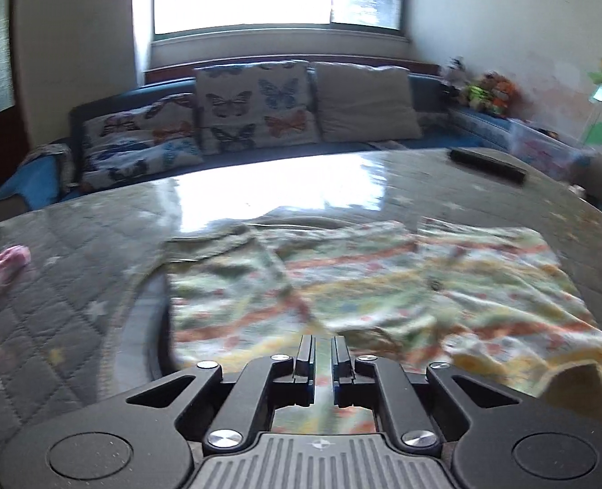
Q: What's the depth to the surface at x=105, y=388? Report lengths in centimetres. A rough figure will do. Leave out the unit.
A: 20
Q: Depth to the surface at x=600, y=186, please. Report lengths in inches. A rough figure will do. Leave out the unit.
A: 45
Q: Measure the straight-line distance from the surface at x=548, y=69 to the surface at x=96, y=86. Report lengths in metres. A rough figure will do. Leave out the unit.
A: 2.52
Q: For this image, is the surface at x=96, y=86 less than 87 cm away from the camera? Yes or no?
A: no
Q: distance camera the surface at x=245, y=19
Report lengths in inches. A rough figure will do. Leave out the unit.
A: 84
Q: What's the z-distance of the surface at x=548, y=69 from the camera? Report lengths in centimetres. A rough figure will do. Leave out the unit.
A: 127
